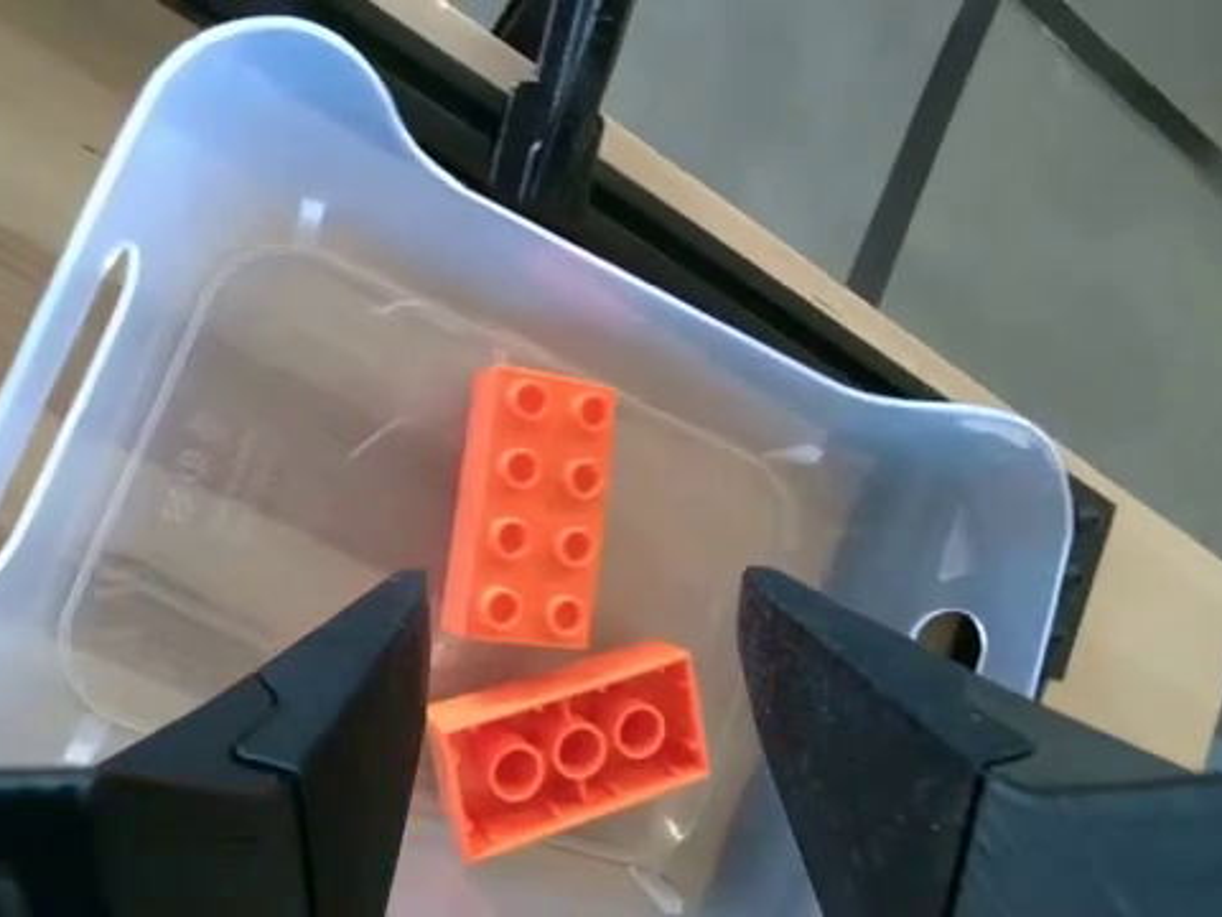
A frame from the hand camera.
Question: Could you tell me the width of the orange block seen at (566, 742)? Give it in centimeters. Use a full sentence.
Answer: The orange block seen at (566, 742) has a width of 3.6 cm.

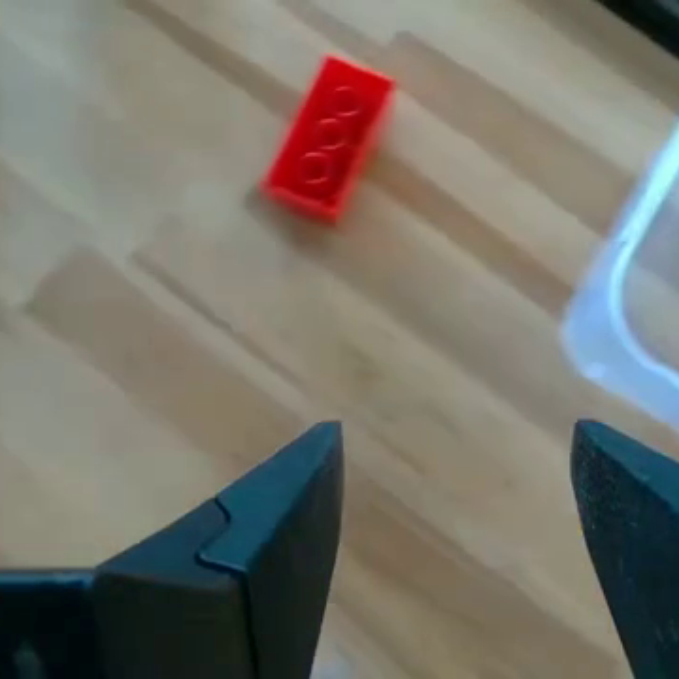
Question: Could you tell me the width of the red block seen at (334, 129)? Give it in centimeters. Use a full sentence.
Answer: The red block seen at (334, 129) has a width of 3.4 cm.

